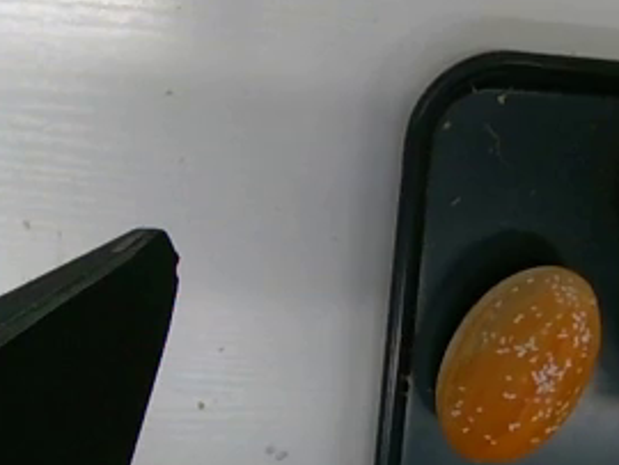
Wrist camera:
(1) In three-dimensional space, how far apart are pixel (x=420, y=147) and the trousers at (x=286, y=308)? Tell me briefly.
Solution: I'd need a view that shows the trousers, and this one doesn't.
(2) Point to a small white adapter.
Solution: I can't find the small white adapter in this picture.
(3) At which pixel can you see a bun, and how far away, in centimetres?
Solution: (x=519, y=360), 34 centimetres
